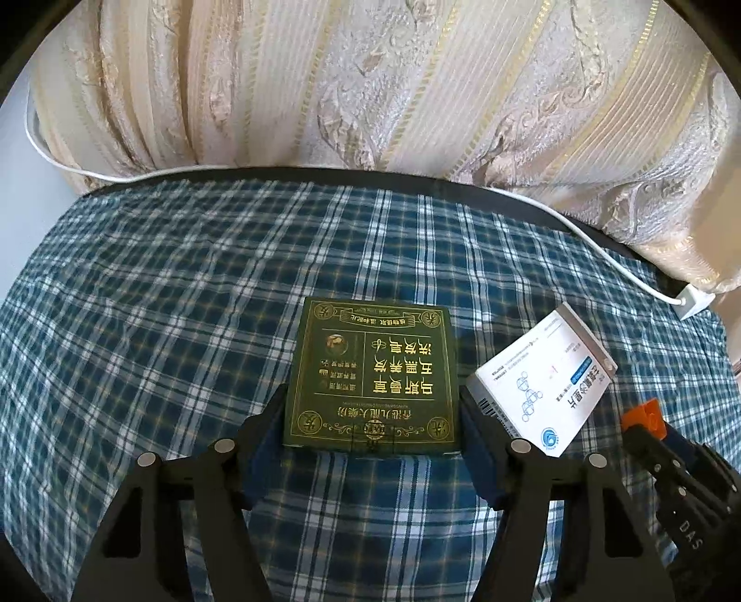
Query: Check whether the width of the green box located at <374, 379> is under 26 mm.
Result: no
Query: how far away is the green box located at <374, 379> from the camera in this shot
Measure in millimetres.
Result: 105 mm
